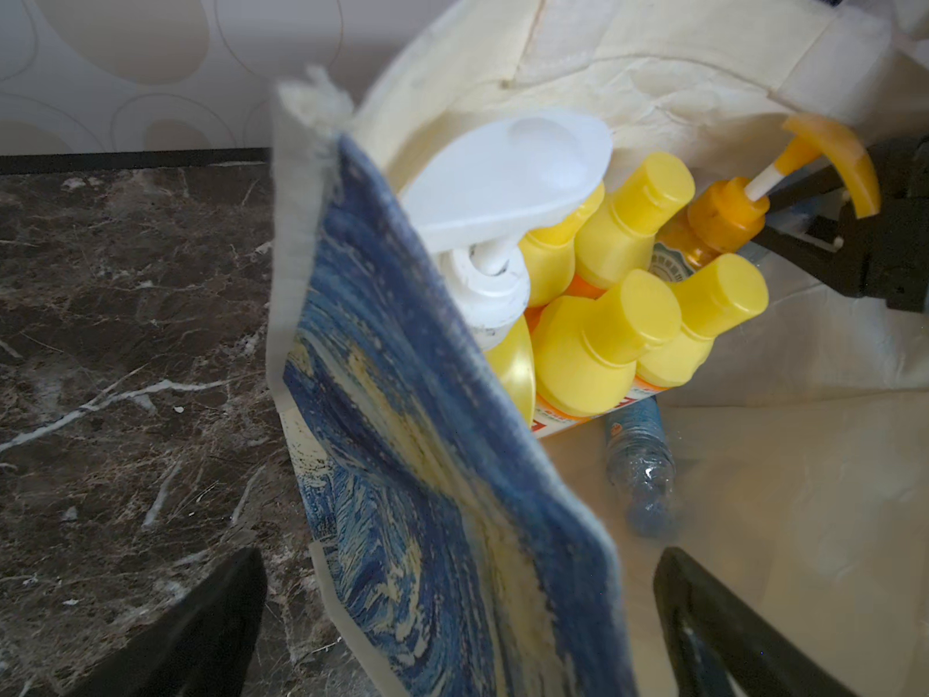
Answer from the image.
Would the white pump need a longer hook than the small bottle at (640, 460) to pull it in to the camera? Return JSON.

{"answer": "no"}

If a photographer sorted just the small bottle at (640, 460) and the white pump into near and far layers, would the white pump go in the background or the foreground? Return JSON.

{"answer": "the foreground"}

